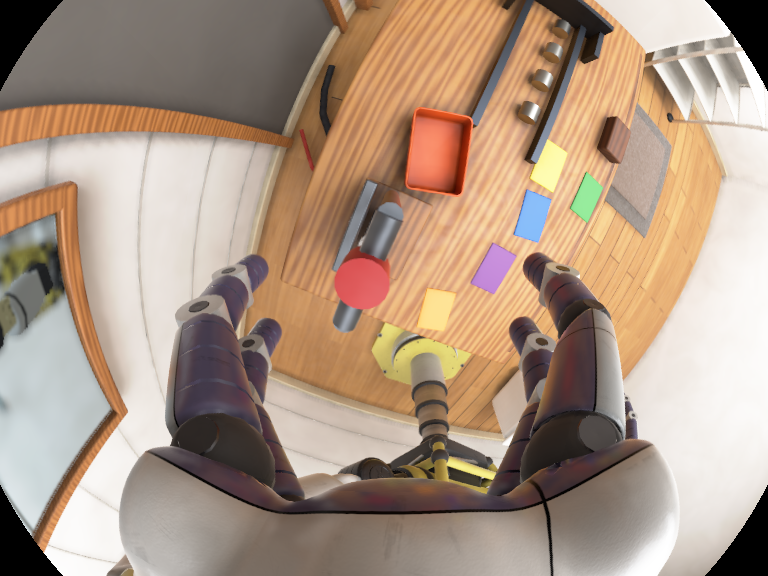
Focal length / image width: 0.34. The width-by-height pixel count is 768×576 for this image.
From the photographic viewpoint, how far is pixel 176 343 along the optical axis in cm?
8.0

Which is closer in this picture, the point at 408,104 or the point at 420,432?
the point at 408,104

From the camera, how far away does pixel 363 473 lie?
503mm

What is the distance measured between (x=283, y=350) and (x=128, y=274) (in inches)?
47.42

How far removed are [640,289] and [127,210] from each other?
269.0 cm

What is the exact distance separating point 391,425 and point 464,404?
554mm

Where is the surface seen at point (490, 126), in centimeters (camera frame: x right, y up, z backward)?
(18.1, 27.5, -35.8)

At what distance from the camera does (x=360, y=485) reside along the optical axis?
3.9 centimetres

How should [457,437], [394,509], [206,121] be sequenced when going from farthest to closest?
[457,437]
[206,121]
[394,509]

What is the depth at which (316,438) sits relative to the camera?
134.6cm

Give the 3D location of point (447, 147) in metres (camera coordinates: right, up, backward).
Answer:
(0.105, 0.232, -0.377)

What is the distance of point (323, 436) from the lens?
137.9 centimetres

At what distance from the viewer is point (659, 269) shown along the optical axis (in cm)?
120.0

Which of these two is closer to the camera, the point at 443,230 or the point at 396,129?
the point at 396,129

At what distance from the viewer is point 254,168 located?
2.998 ft

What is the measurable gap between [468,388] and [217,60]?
205.8cm

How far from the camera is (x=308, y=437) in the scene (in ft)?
4.361

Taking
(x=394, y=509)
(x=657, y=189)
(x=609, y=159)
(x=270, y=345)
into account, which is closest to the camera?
(x=394, y=509)

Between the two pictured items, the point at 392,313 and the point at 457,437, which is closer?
the point at 392,313

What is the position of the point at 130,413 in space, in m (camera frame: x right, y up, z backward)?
(-0.849, -0.420, -0.497)

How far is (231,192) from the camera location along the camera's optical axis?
0.829 meters

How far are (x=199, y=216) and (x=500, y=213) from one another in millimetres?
865

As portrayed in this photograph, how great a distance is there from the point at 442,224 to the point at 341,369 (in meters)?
1.378
